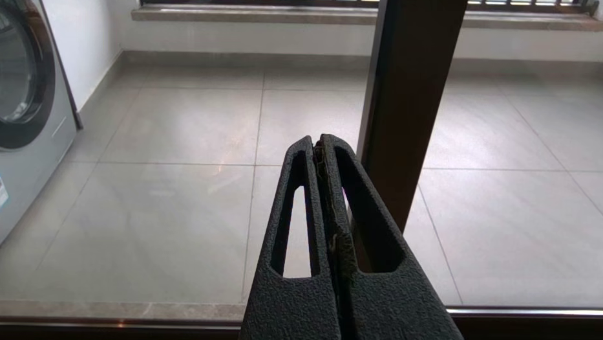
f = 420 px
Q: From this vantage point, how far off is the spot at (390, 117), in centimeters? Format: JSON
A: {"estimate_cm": 52.8}
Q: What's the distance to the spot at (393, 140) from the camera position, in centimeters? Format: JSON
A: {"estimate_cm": 55.1}
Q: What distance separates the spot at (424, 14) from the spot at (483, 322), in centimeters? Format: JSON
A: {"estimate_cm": 74.0}
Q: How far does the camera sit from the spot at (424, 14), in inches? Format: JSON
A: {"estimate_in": 17.3}
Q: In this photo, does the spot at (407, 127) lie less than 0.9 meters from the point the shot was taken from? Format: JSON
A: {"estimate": true}
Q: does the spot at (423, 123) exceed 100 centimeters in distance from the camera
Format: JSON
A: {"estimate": false}
